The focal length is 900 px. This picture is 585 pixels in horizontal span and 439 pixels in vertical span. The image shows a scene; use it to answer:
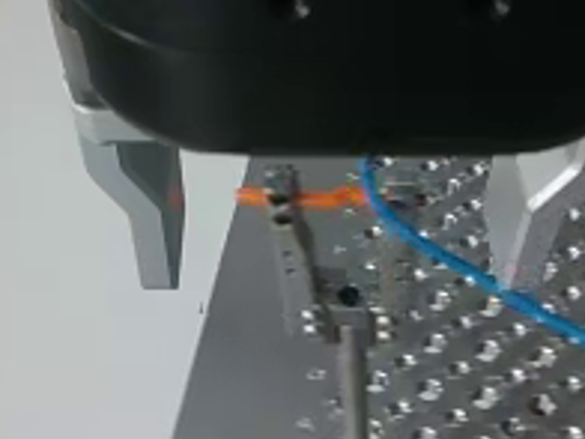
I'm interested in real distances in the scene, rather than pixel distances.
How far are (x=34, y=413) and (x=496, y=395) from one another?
2.249 feet

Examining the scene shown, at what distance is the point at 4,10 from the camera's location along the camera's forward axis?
59.53 inches

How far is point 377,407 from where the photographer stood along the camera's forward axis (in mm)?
338

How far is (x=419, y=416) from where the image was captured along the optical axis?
1.095 ft

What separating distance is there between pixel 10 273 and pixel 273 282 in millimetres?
786

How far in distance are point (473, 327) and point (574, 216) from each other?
0.232 feet

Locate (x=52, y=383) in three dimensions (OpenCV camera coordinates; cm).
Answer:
(-24.9, 17.0, 93.3)

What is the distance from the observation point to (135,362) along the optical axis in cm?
89.3

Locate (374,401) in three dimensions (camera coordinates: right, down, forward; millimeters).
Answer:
(31, 68, 339)

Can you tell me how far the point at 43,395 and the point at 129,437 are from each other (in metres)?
0.14

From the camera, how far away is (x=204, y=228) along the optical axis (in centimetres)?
40.8

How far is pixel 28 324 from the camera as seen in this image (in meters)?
1.02

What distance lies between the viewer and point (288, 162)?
415 millimetres

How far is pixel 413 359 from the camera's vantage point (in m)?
0.35

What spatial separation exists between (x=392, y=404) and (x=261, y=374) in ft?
0.17

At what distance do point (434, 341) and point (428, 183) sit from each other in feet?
0.26

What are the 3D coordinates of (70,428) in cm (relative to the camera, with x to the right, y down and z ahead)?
(-21.6, 20.3, 87.6)

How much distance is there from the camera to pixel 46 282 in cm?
104.1
